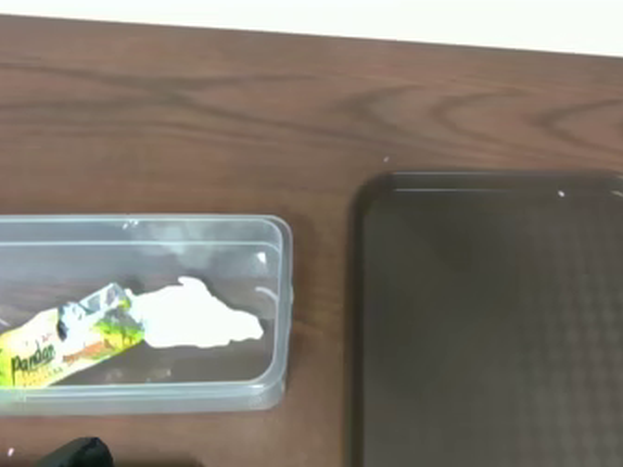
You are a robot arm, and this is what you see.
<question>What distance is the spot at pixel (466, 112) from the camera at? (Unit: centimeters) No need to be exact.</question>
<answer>62 cm</answer>
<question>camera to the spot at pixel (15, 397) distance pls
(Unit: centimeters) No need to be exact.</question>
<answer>44 cm</answer>
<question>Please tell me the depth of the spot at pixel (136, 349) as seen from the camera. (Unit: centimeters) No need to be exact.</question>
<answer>52 cm</answer>
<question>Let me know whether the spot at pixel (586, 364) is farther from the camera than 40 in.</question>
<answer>no</answer>
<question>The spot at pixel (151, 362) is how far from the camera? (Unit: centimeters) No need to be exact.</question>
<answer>51 cm</answer>
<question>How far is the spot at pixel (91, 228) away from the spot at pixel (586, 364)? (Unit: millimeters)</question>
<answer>410 mm</answer>
